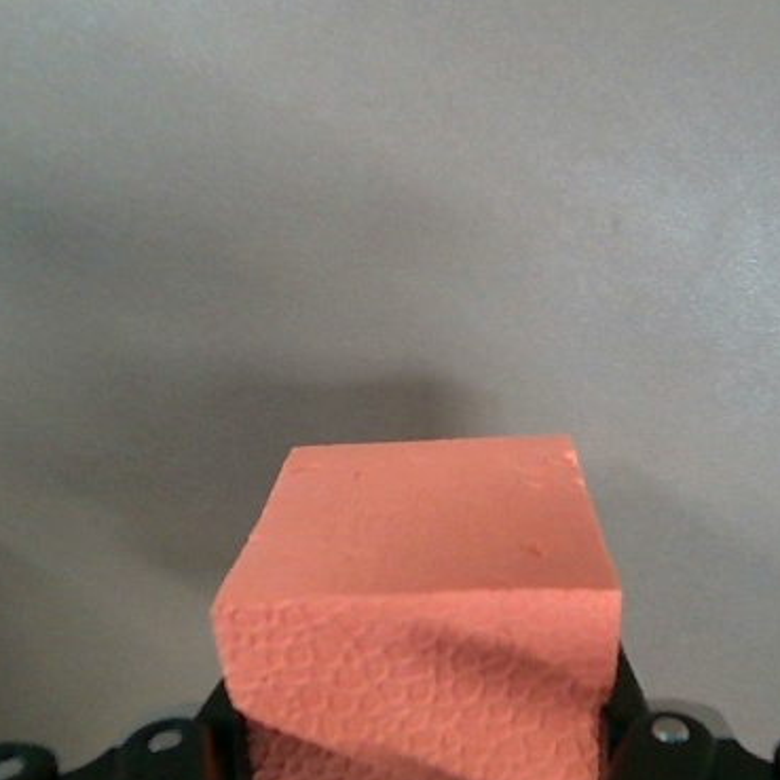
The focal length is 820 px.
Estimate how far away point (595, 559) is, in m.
0.127
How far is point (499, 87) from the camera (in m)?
0.214
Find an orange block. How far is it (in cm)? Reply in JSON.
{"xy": [417, 607], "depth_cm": 11.9}
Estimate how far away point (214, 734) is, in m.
0.118
